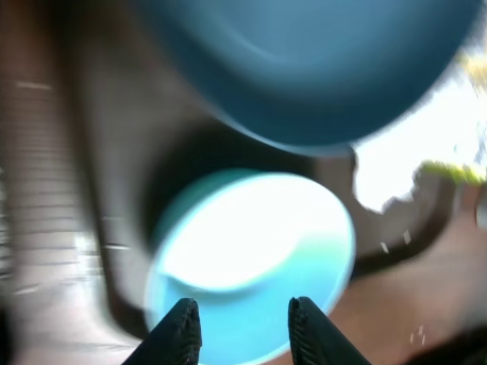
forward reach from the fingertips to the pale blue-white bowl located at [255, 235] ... 12.3 centimeters
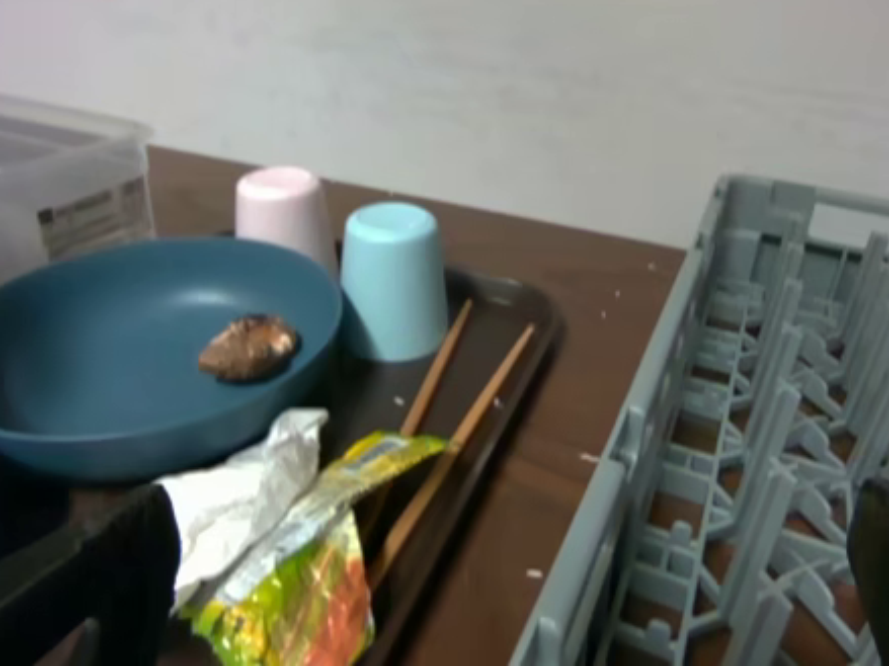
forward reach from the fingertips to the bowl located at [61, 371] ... 25.1 centimeters
